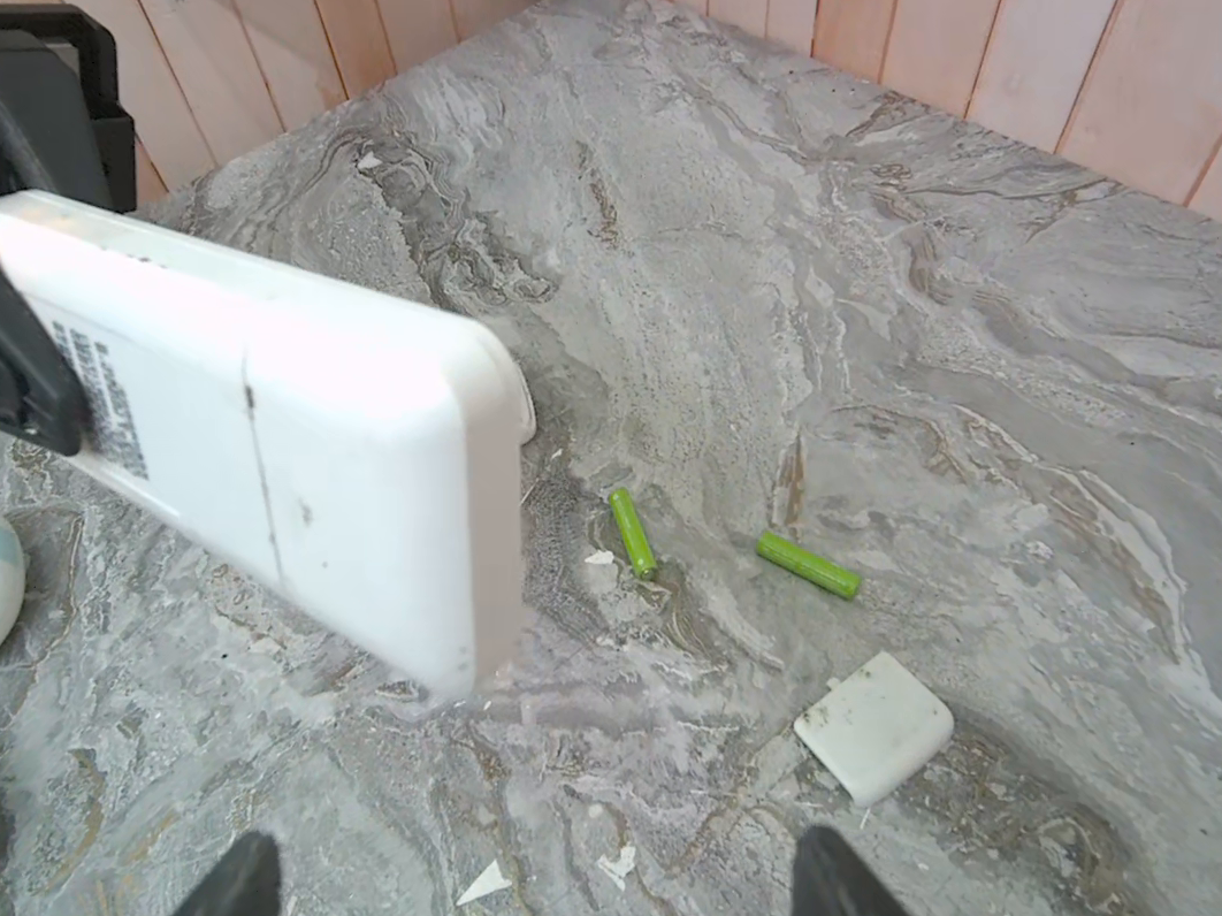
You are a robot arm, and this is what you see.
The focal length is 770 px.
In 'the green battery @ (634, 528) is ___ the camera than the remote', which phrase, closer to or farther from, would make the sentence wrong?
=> closer to
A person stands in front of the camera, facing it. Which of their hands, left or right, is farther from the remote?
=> left
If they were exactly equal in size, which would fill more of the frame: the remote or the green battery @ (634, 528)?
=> the remote
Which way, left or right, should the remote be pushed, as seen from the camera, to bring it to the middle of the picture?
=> right
